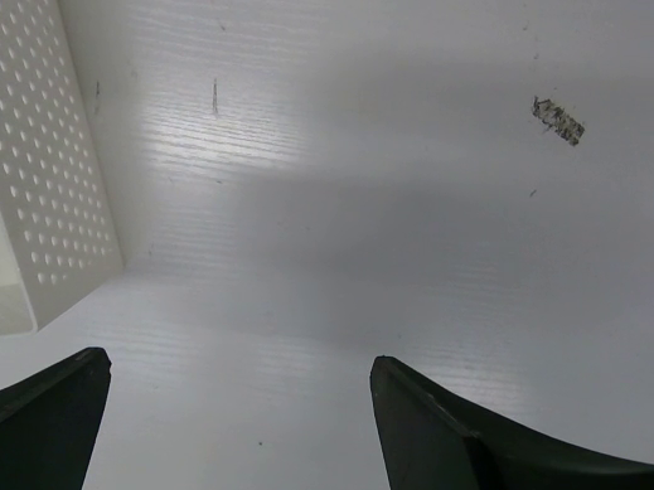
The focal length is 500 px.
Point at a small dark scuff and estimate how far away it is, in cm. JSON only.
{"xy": [557, 121], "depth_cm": 24.6}
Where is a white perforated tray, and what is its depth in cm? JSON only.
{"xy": [43, 189], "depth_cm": 21.8}
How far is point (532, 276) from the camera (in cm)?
27.3
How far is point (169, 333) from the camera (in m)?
0.306
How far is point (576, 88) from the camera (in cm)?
24.1
